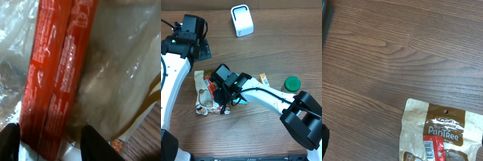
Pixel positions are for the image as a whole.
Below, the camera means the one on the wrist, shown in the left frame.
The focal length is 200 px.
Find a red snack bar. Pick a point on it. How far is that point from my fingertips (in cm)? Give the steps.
Where the fingertips would meet: at (51, 134), depth ≈ 9.5 cm
Red snack bar: at (59, 43), depth ≈ 8.1 cm
Ahead = object depth - fingertip depth = 8.1 - 9.5 = -1.4 cm
Right of the fingertips ≈ 0.4 cm
Down from the fingertips ≈ -4.2 cm
Straight-line distance = √(ahead² + right² + down²) = √((-1.4)² + 0.4² + (-4.2)²) = 4.4 cm
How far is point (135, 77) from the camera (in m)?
0.100
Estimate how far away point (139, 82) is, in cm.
10.0
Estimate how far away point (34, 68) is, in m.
0.085
